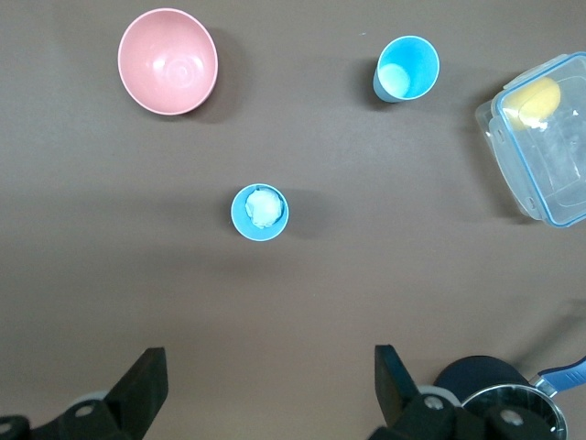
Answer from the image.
Do you know how far the fingertips are from the bright-inside blue cup located at column 253, row 233 in millimetres? Roughly is fine.
=> 362
